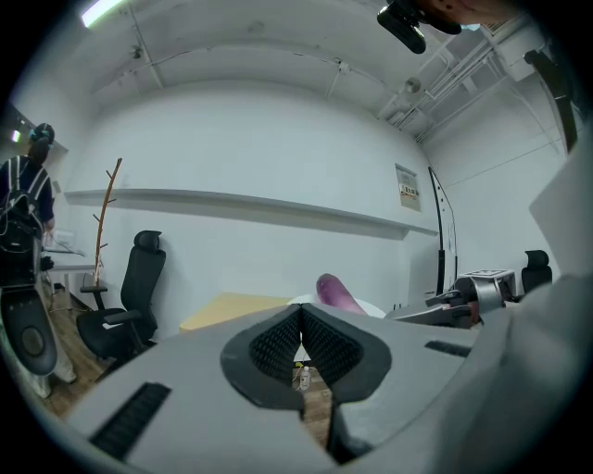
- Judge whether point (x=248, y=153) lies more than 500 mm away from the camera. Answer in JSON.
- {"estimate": true}
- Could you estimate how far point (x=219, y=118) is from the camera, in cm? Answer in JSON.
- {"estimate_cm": 101.8}
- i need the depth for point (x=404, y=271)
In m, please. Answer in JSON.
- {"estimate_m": 1.389}
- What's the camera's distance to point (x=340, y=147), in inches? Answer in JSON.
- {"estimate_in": 49.3}
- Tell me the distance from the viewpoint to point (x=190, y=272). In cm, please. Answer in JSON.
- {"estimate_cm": 98.2}
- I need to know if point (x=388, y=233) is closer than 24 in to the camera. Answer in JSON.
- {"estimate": false}
